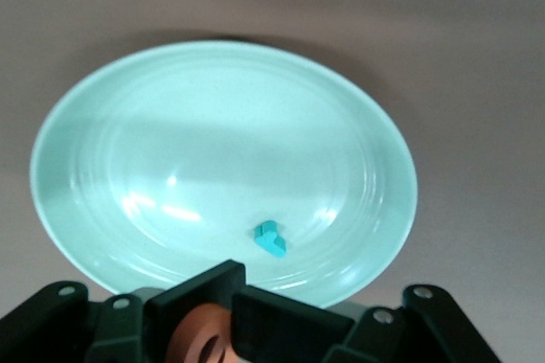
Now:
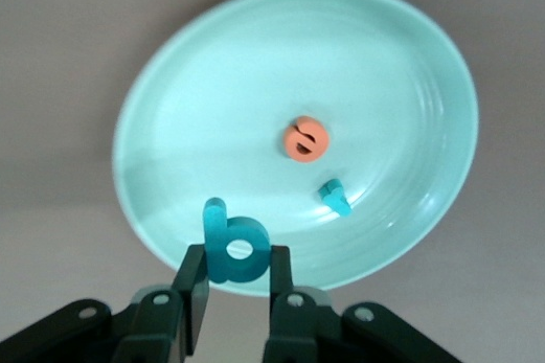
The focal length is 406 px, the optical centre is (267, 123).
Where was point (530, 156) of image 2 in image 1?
[491, 224]
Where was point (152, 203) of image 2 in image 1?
[79, 221]
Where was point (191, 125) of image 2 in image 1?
[119, 153]
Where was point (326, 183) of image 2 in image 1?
[261, 224]
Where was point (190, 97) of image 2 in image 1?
[116, 129]
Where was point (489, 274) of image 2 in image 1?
hidden
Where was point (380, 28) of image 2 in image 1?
[315, 85]
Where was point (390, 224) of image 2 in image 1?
[325, 272]
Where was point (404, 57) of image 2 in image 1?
[343, 115]
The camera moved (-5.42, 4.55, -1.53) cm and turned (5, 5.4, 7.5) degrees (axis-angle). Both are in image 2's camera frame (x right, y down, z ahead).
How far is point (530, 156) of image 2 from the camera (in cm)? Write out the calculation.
In image 1: (491, 224)
Lens distortion: small
With the camera's turn undone = (491, 224) rotated by (-5, -5.4, -7.5) degrees = (461, 229)
Shift in y = 229 - 156 = 73 px
Pixels from centre = 229 - 123 = 106 px
Depth = (focal length * move down - pixels from centre * move ahead) / shift = (406 * 4.55 - 106 * (-1.53)) / 73 = (1847.3 - (-162.18)) / 73 = 2009.48 / 73 = 27.5 cm
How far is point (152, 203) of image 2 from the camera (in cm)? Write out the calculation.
In image 1: (79, 221)
Lens distortion: small
With the camera's turn undone = (79, 221) rotated by (-5, -5.4, -7.5) degrees = (42, 294)
Shift in x = 42 - 152 = -110 px
Pixels from centre = 42 - 267 = -225 px
Depth = (focal length * move right - pixels from centre * move ahead) / shift = (406 * (-5.42) - (-225) * (-1.53)) / (-110) = (-2200.52 - 344.25) / (-110) = -2544.77 / (-110) = 23.1 cm
